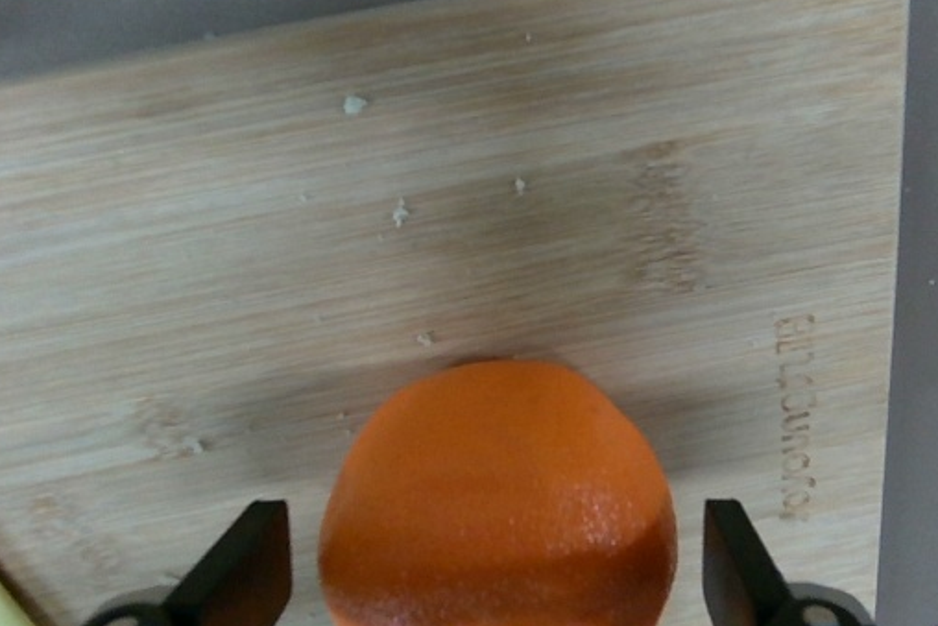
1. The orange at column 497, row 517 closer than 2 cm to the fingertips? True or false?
false
